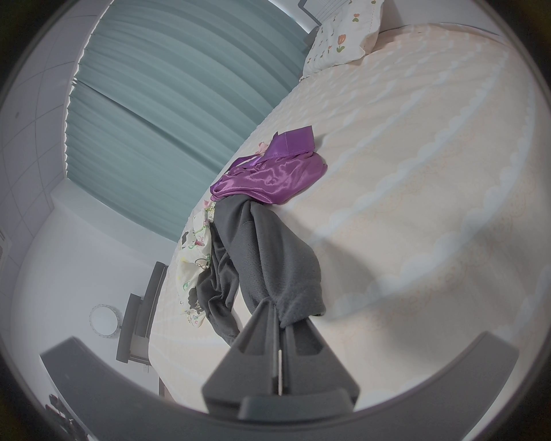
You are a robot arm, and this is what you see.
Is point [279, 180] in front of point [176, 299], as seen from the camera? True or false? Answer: true
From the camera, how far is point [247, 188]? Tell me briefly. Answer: In camera coordinates, point [247, 188] has a depth of 10.1 in.
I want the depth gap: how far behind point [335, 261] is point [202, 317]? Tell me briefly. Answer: The camera's distance to point [202, 317] is greater than its distance to point [335, 261] by 5.1 in.
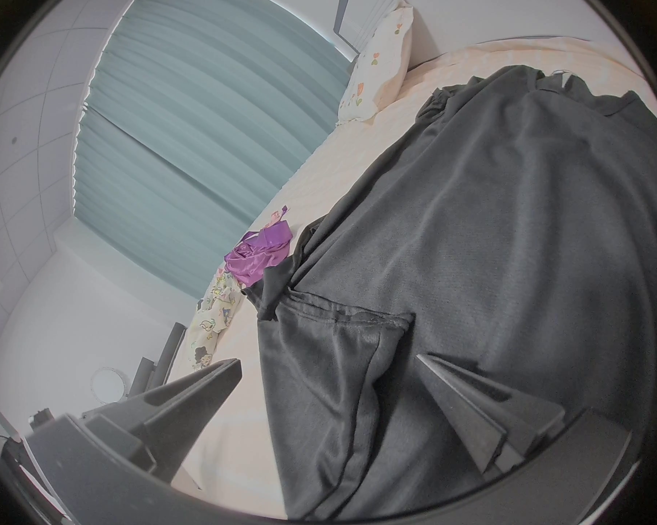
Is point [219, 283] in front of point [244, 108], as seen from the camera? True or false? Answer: true
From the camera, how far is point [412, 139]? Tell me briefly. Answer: In camera coordinates, point [412, 139] has a depth of 8.8 in.
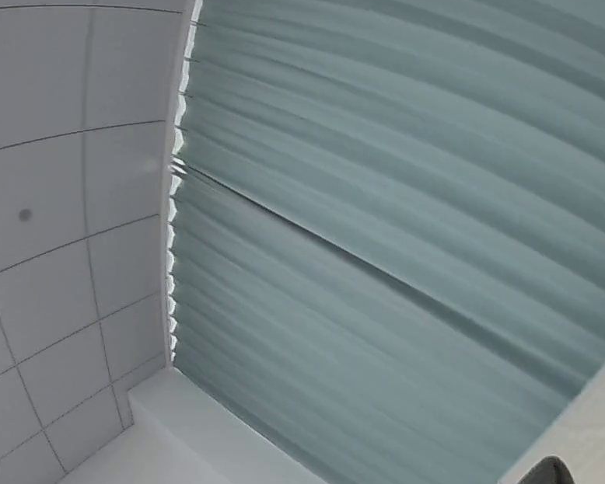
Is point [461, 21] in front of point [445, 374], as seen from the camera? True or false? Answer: true
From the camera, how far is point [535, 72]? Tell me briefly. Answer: In camera coordinates, point [535, 72] has a depth of 50.2 in.
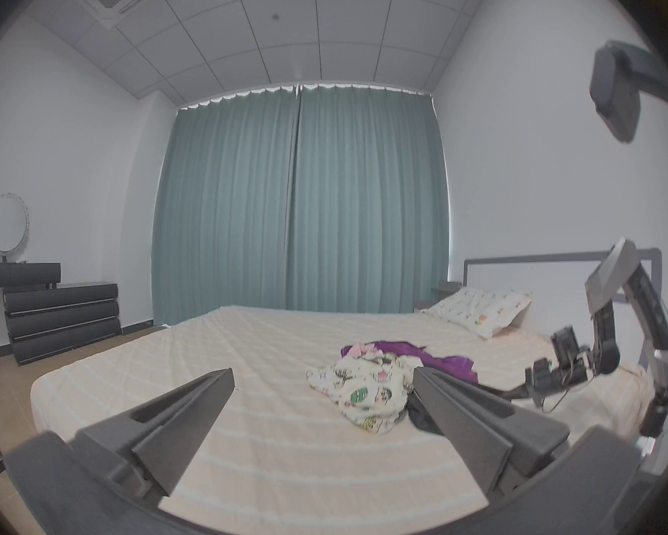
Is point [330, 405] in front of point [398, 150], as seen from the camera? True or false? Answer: true
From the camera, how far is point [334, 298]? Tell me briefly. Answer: In camera coordinates, point [334, 298] has a depth of 72.8 in.
